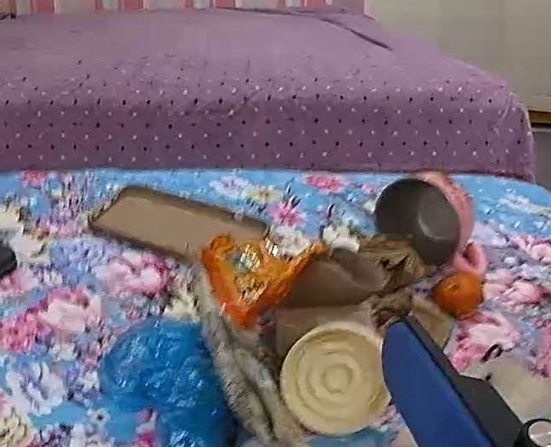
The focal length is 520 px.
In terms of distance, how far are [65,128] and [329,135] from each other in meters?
0.545

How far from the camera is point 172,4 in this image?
8.977ft

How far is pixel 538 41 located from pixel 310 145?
2104 millimetres

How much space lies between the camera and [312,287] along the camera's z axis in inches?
12.78

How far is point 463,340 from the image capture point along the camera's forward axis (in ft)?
1.129

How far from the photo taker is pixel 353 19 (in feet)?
6.957

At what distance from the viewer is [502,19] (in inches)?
94.27

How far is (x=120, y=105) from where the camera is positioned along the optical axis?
1003mm

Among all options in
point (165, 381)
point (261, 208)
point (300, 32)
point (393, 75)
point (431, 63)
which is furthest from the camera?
point (300, 32)

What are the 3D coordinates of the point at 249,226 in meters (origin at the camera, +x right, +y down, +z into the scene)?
(-0.022, 0.003, 0.450)

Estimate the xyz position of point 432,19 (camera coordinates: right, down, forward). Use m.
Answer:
(0.804, -0.958, 2.357)

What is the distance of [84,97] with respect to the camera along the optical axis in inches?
39.09

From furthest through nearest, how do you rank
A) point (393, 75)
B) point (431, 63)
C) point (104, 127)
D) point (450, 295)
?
1. point (431, 63)
2. point (393, 75)
3. point (104, 127)
4. point (450, 295)

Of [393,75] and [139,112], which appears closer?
[139,112]

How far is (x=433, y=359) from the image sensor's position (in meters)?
0.103

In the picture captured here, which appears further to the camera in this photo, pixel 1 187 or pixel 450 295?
pixel 1 187

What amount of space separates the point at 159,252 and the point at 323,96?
2.388ft

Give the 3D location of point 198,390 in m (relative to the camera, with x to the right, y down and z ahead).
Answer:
(-0.036, 0.085, 0.256)

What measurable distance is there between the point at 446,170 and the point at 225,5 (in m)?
2.084

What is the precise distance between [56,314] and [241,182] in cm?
23.7

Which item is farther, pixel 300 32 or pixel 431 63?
pixel 300 32

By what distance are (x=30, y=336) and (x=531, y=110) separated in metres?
2.897

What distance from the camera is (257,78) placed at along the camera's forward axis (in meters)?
1.081
